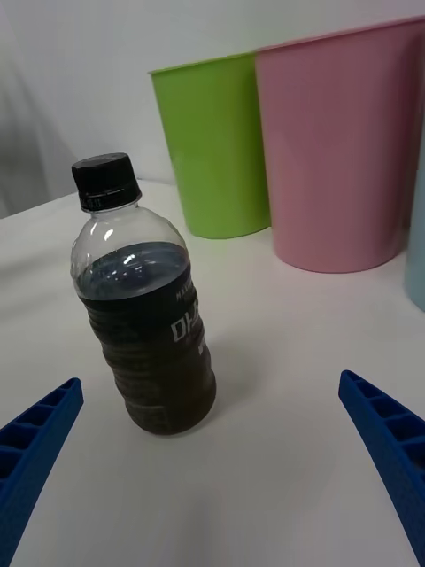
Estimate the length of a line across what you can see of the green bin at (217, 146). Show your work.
True size ≈ 22.4 cm
Opposite edges: (202, 61), (235, 236)
Size in pixels = √((235 - 202)² + (236 - 61)²) = 178 px
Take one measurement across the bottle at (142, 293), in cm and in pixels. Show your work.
True size ≈ 6.2 cm
Opposite edges: (85, 308), (192, 281)
Size in pixels = √((192 - 85)² + (308 - 281)²) = 110 px
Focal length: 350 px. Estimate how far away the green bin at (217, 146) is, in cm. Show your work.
Depth = focal length × true size / size in pixels = 350 × 22.4 / 178 = 44.0 cm
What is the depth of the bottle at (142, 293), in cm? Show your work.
Depth = focal length × true size / size in pixels = 350 × 6.2 / 110 = 19.7 cm
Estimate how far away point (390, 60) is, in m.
0.28
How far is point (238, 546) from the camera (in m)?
0.18
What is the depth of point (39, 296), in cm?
46.1
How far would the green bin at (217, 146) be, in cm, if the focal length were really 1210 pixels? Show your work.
Depth = focal length × true size / size in pixels = 1210 × 22.4 / 178 = 152.3 cm
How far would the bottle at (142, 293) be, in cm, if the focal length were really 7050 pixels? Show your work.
Depth = focal length × true size / size in pixels = 7050 × 6.2 / 110 = 397.4 cm
